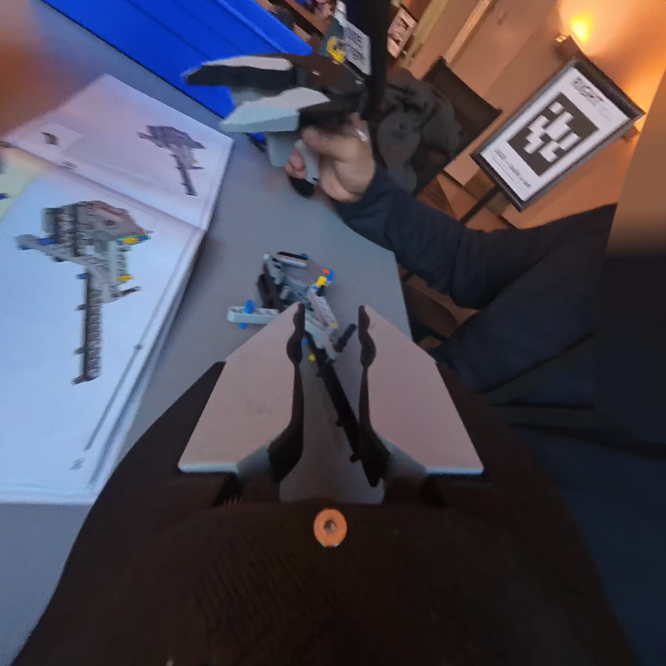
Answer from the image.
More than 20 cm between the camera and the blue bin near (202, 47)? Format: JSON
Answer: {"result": true}
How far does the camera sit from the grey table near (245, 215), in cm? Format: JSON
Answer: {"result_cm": 28.3}
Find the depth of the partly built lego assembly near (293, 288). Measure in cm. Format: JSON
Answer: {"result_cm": 21.4}
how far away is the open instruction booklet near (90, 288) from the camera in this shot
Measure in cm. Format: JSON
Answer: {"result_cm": 15.5}
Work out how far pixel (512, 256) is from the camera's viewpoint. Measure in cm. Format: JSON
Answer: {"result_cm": 39.0}
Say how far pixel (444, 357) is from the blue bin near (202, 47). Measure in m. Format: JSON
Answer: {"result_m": 0.466}
